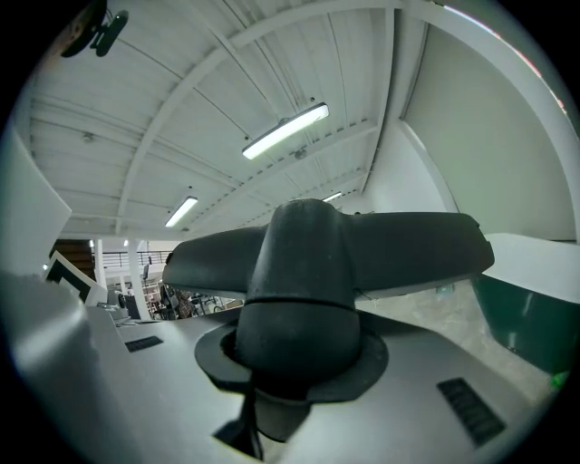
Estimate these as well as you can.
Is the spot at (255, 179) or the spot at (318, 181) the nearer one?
spot at (255, 179)
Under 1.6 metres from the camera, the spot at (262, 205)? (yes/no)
no
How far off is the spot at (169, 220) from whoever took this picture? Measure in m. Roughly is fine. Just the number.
2.2
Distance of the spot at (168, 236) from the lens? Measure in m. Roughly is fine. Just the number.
3.1
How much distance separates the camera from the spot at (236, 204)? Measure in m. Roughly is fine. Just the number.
3.4
